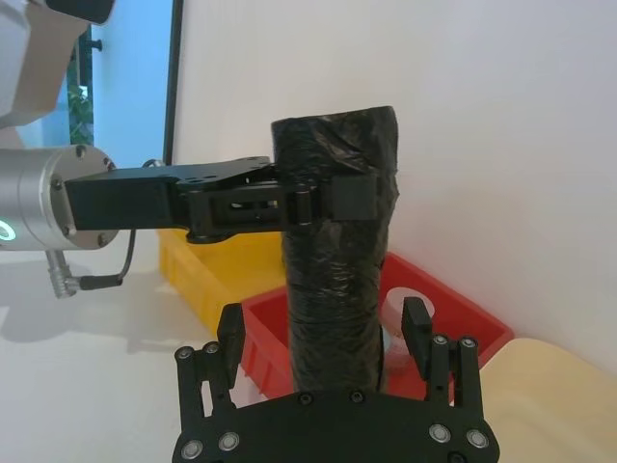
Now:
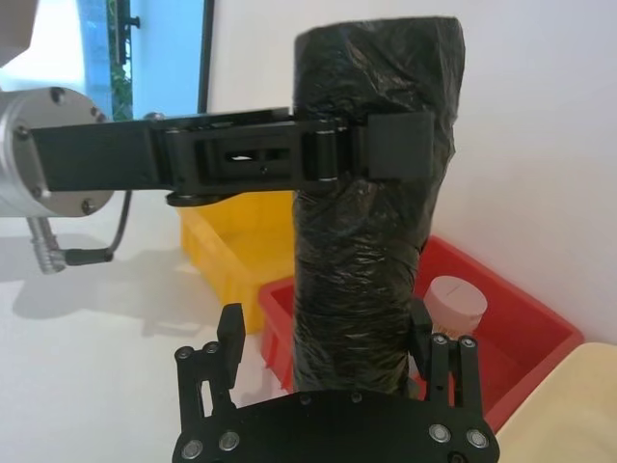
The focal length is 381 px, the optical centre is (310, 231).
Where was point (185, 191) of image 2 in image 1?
[201, 232]
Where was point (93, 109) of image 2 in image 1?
[106, 159]
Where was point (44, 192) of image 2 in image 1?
[71, 231]
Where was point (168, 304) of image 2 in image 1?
[151, 322]
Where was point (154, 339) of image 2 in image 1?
[141, 354]
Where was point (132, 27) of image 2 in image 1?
[94, 49]
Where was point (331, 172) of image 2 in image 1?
[307, 218]
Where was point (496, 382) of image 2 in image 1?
hidden
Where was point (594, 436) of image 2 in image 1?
[523, 415]
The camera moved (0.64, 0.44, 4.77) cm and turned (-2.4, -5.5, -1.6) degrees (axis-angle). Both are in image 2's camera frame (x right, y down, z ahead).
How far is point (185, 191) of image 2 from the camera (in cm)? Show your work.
In image 1: (201, 232)
Lens distortion: small
Without the rotation = (201, 232) rotated by (2.4, 5.5, 1.6) degrees = (240, 214)
Parallax in x = 240 - 185 = 55 px
Pixels from centre = 240 - 310 = -70 px
Depth = (focal length * move right - pixels from centre * move ahead) / parallax = (381 * 0.64 - (-70) * 4.77) / 55 = (243.84 - (-333.9)) / 55 = 577.74 / 55 = 10.5 cm
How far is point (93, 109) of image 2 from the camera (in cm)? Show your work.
In image 1: (106, 159)
Lens distortion: small
Without the rotation = (106, 159) rotated by (2.4, 5.5, 1.6) degrees = (152, 141)
Parallax in x = 152 - 93 = 59 px
Pixels from centre = 152 - 310 = -158 px
Depth = (focal length * move right - pixels from centre * move ahead) / parallax = (381 * 0.64 - (-158) * 4.77) / 59 = (243.84 - (-753.66)) / 59 = 997.5 / 59 = 16.9 cm
